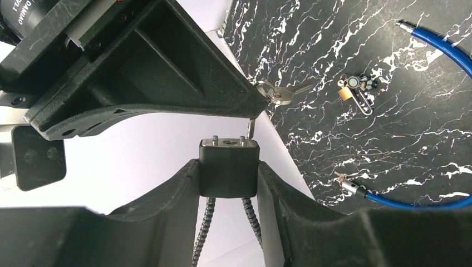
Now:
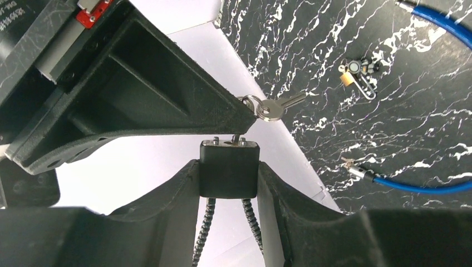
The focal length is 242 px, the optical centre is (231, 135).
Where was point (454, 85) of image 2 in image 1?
[448, 105]
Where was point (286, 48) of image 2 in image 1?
[287, 60]
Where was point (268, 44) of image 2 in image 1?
[270, 56]
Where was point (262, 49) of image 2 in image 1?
[263, 61]
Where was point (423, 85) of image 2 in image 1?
[419, 104]
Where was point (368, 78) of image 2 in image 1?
[366, 94]
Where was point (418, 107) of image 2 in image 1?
[412, 125]
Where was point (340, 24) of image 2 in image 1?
[342, 41]
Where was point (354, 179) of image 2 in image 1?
[346, 195]
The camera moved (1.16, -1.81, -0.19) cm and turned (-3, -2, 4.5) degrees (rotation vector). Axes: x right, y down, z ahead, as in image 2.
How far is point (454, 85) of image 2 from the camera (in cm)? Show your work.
Match in image 1: (448, 105)
Lens distortion: small
Corrected for the turn = (448, 105) rotated by (3, 2, -4.5) degrees = (462, 73)
Shift in y = 73 - 85 = -12 px
Pixels from centre = 73 - 135 = -62 px
Depth = (focal length × move down - pixels from centre × move ahead) / shift = (242 × (-1.81) - (-62) × (-0.19)) / (-12) = (-438.02 - 11.78) / (-12) = -449.8 / (-12) = 37.5 cm
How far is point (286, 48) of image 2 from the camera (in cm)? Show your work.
Match in image 1: (287, 60)
Lens distortion: small
Corrected for the turn = (287, 60) rotated by (3, 2, -4.5) degrees = (290, 41)
Shift in y = 41 - 48 = -7 px, too small to triangulate
Depth ≈ 66.7 cm
